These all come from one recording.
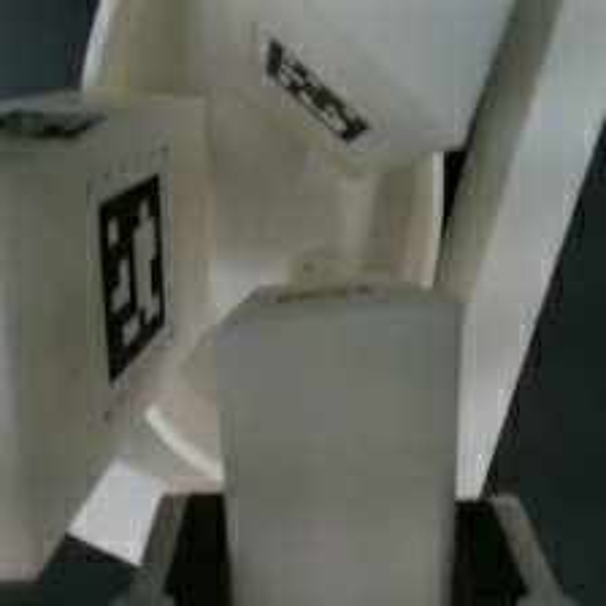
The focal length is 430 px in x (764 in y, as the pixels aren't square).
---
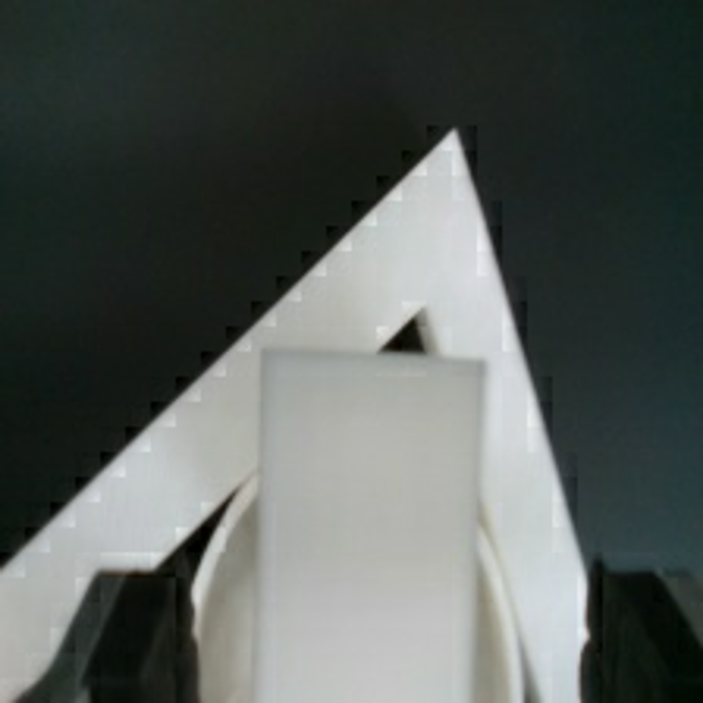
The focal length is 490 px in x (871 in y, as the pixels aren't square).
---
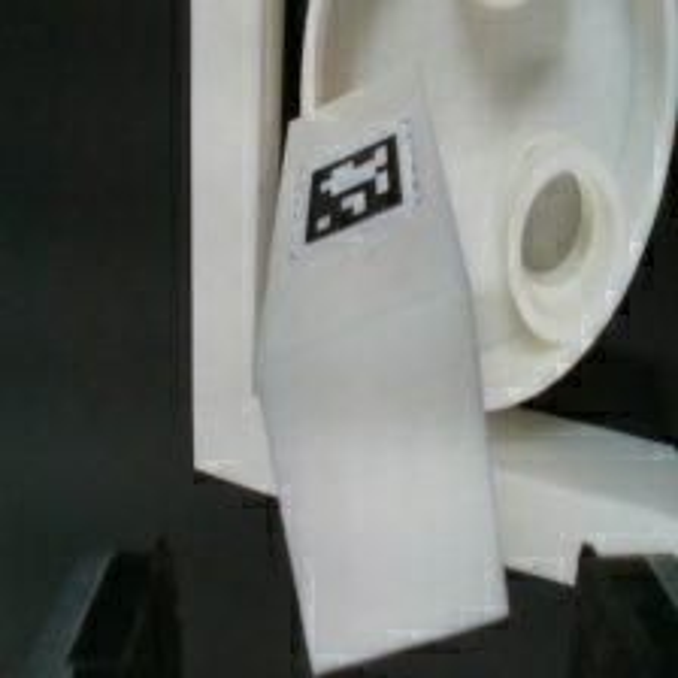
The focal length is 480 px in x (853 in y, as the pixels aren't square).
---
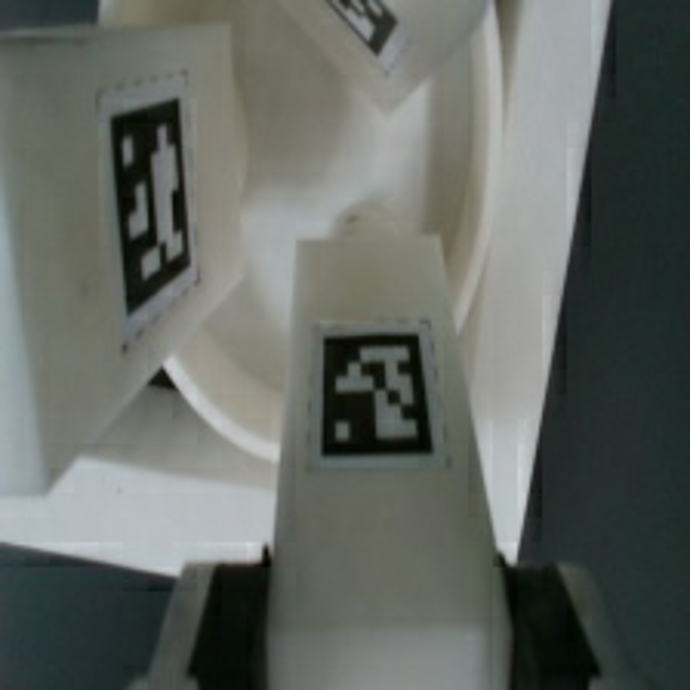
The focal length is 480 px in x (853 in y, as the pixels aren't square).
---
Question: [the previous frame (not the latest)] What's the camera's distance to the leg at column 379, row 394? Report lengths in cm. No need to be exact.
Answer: 8

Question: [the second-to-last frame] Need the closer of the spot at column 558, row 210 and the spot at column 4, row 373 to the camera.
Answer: spot at column 558, row 210

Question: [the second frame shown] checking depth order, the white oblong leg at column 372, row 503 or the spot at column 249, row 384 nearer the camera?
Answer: white oblong leg at column 372, row 503

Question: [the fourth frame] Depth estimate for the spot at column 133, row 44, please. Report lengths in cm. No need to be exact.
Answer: 8

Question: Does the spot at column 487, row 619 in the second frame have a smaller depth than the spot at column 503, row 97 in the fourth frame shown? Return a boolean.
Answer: False

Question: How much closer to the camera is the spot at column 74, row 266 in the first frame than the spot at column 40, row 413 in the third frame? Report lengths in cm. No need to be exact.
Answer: 13

